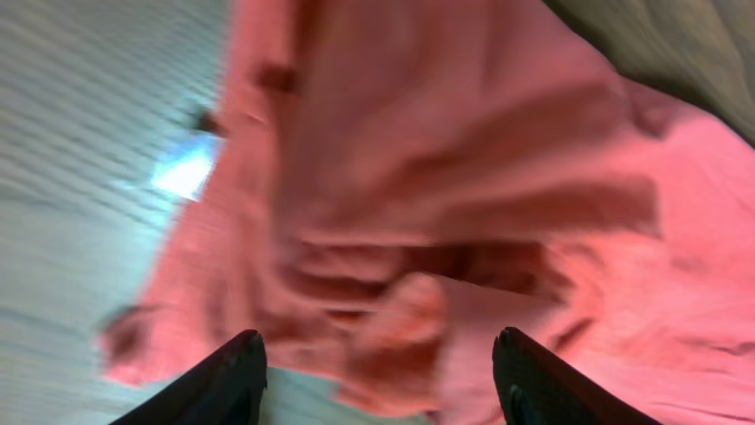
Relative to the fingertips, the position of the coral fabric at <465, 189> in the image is higher.
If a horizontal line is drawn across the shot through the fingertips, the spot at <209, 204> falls above it.
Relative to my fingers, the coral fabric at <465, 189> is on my right.
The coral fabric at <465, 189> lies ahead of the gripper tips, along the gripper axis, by 6.9 cm.
